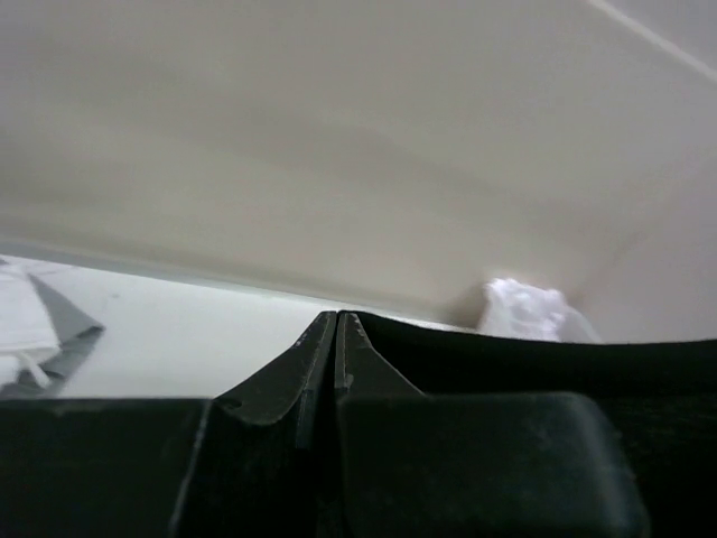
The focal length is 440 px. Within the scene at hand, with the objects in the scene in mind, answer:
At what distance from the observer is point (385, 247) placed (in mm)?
716

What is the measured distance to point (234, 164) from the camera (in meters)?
0.569

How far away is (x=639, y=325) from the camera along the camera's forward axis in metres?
0.791

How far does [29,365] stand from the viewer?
1.449 feet

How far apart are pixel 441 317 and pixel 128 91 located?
653 mm

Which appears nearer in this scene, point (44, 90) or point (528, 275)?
point (44, 90)

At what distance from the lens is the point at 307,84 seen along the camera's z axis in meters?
0.511

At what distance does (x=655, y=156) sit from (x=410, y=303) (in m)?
0.457

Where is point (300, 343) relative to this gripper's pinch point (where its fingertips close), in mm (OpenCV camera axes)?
(-8, 1, -40)

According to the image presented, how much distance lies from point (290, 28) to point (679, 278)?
734mm

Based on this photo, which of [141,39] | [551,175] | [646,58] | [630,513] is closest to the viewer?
[630,513]

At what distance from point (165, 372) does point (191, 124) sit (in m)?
0.306

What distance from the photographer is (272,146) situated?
560 millimetres

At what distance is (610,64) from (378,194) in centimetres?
33.6

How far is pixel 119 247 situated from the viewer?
0.636m

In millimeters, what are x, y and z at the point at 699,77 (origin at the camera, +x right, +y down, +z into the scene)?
(465, -263, 576)

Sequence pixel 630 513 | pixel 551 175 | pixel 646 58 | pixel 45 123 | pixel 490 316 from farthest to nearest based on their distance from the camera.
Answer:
pixel 490 316 > pixel 551 175 > pixel 646 58 > pixel 45 123 > pixel 630 513

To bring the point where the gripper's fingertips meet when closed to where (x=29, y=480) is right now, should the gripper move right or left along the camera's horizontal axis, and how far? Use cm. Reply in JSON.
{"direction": "left", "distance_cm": 1.7}

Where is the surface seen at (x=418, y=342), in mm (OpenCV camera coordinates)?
(28, 28, 182)

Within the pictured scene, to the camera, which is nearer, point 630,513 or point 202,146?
point 630,513

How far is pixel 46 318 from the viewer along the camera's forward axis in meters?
0.471

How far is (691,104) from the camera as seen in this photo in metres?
0.604

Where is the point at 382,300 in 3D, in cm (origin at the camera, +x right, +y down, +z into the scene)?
(6.0, 4.7, 81.3)

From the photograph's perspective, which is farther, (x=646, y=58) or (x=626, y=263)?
(x=626, y=263)

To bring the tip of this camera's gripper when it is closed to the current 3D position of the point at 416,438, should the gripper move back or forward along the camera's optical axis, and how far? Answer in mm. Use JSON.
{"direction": "back", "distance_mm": 118}

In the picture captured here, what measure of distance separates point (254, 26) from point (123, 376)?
424 millimetres

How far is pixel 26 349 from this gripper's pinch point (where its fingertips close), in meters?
0.439
